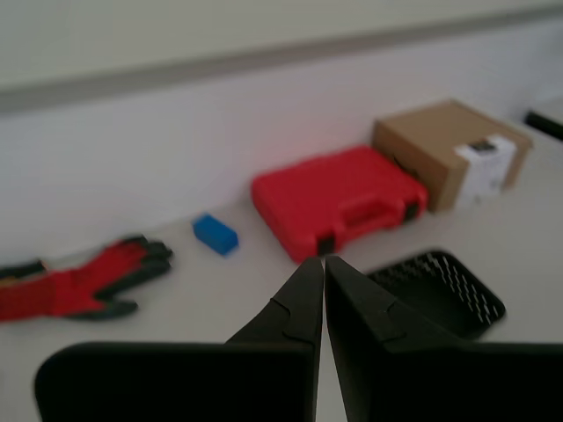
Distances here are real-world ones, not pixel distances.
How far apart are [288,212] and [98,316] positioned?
0.30 metres

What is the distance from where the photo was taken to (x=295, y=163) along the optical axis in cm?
67.9

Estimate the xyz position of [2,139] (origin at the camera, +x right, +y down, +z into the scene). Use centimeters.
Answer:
(-36.6, -9.3, 44.9)

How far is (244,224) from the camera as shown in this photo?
25.13 inches

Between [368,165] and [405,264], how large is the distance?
21.7 cm

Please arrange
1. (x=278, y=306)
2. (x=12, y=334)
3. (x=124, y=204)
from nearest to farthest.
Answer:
1. (x=278, y=306)
2. (x=12, y=334)
3. (x=124, y=204)

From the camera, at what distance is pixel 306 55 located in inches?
22.52

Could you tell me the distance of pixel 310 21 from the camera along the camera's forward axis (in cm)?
54.3

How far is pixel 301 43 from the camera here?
55.8 centimetres

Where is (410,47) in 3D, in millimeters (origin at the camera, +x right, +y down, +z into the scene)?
(245, -309, 653)

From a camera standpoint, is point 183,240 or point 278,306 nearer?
point 278,306

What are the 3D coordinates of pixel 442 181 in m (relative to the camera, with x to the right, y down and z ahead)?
(0.275, -0.049, 0.589)

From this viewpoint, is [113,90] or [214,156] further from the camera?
[214,156]

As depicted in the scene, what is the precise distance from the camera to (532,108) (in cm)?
92.0

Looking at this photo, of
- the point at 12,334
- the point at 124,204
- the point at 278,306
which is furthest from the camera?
the point at 124,204

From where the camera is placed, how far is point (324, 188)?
0.60m

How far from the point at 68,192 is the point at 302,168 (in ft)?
1.28

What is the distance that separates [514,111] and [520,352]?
42.98 inches

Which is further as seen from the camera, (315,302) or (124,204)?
(124,204)

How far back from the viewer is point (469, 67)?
748mm

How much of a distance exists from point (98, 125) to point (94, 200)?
0.406 ft

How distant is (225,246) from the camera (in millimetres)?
565

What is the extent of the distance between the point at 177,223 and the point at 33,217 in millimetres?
220
